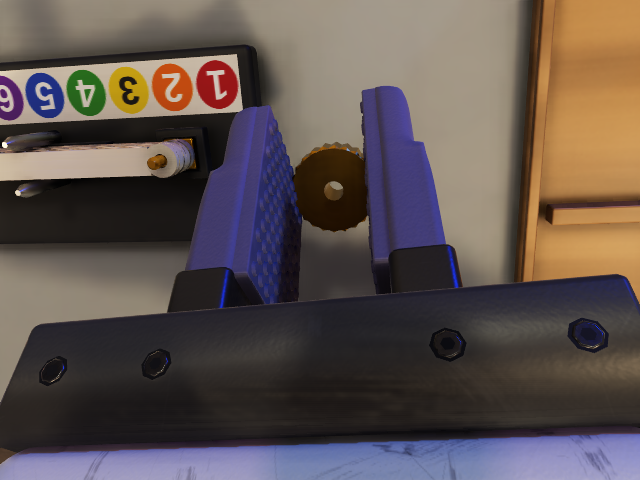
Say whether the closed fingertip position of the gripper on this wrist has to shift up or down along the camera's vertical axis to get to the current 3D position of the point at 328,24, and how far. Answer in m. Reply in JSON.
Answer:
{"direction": "up", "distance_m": 0.071}

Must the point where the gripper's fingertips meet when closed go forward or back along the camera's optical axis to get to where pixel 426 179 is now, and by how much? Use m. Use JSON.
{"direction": "back", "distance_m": 0.040}

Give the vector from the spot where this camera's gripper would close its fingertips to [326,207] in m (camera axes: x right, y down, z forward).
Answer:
(0.000, 0.015, 0.005)

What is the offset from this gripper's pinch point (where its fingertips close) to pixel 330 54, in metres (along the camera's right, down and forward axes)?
(0.002, -0.060, 0.078)

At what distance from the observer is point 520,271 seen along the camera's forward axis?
22.1 cm

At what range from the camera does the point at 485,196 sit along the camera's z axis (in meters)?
0.22

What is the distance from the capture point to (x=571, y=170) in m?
0.20

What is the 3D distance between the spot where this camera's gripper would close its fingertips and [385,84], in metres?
0.10

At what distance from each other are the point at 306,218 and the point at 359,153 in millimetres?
25

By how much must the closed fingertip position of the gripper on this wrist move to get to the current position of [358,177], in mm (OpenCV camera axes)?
(9, 7, 0)

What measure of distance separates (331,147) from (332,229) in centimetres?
2.4

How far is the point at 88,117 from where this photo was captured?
213 mm

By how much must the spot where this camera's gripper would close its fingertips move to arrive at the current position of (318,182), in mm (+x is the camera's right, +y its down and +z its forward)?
(-3, 8, 2)

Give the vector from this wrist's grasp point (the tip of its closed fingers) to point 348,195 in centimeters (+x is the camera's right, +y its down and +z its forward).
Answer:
(0.6, 1.2, 0.3)

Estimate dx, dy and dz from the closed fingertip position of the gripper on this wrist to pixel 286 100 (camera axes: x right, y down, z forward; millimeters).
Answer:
(-18, -41, 87)

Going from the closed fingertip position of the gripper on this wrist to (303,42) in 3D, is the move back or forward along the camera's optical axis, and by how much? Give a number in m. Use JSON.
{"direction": "forward", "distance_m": 0.077}

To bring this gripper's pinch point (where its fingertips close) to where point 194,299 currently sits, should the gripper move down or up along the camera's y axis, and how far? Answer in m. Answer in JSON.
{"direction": "down", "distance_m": 0.036}

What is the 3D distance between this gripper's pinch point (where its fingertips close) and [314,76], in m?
0.10

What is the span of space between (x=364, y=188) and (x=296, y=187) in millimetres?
20

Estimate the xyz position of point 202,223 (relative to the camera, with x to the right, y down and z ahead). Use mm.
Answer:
(-24, -3, 94)
